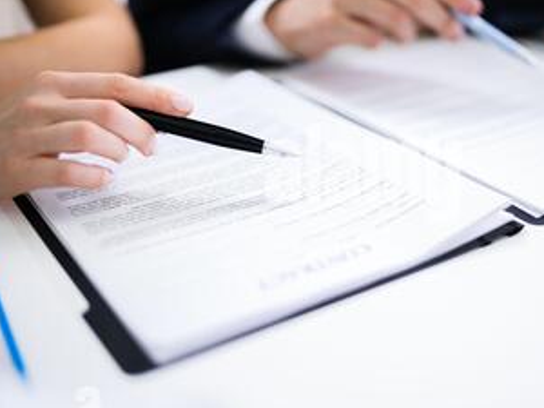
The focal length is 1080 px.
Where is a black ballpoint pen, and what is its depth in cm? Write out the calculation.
Position in the image: (209, 133)
Edge pixels: (129, 107), (296, 156)
Size in pixels = sqrt((296 - 129)^2 + (156 - 107)^2) = 174 px
Actual size: about 10.4 cm
Depth = focal length * actual size / size in pixels = 1080 * 10.4 / 174 = 64.6 cm
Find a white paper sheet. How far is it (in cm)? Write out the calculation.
Position in the image: (258, 218)
Edge pixels: (69, 247), (505, 200)
Size in pixels = sqrt((505 - 69)^2 + (247 - 200)^2) = 439 px
Actual size: about 25.1 cm
Depth = focal length * actual size / size in pixels = 1080 * 25.1 / 439 = 61.7 cm
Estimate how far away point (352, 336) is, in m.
0.555
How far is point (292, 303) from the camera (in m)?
0.561
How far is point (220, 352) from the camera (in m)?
0.546
